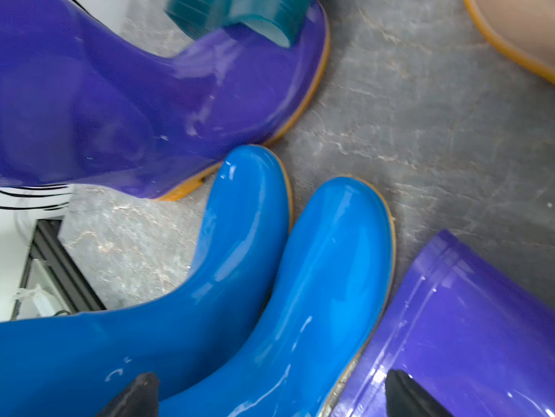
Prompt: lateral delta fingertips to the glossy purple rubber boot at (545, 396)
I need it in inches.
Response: To be in line with the glossy purple rubber boot at (545, 396), the fingertips should slide 4.8 in to the right.

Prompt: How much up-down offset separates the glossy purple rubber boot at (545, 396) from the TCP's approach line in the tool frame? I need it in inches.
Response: In the wrist view, the vertical jog that puts the tool tip in line with the glossy purple rubber boot at (545, 396) is 1.0 in down.

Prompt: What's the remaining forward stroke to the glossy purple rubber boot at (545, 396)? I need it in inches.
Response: The approach-axis offset between the TCP and the glossy purple rubber boot at (545, 396) is 0.5 in.

